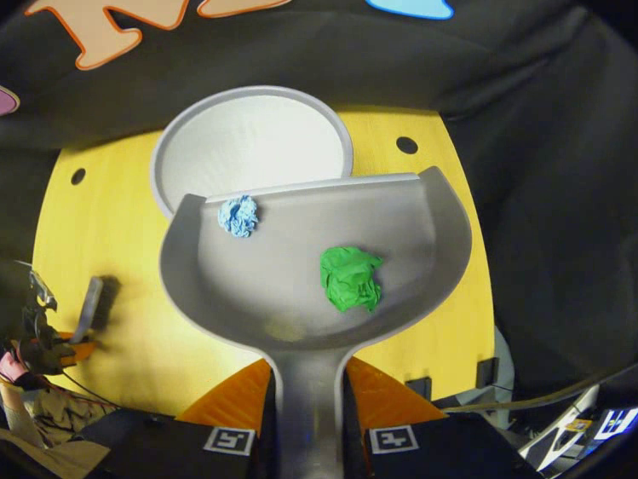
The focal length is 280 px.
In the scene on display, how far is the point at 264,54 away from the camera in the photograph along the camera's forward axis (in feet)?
1.235

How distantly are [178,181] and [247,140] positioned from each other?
112mm

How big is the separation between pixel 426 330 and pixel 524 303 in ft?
2.173

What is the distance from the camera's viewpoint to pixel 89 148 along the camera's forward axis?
1.730 ft

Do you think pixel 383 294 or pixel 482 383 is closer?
pixel 383 294

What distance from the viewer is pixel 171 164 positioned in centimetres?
27.8

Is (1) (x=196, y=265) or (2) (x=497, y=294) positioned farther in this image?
(2) (x=497, y=294)

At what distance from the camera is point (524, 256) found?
73.1cm

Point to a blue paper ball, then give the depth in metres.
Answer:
[238,215], 0.188 metres

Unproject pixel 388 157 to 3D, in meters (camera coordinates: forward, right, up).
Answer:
(0.579, 0.160, 0.212)

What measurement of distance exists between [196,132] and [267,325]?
11.45 inches

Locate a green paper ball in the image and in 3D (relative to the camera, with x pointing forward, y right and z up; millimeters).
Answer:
(350, 279), at (153, 18, -26)

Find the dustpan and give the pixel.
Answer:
(307, 272)

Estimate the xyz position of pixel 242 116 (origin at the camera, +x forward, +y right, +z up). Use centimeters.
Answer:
(32.2, -10.1, 18.9)

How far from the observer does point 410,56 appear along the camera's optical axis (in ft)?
1.329

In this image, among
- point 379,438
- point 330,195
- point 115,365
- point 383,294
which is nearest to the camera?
point 379,438

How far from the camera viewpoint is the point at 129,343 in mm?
413

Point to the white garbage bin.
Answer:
[250,143]

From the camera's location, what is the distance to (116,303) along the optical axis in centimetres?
43.2

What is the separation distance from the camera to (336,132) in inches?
11.95

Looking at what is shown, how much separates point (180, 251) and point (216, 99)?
262 millimetres
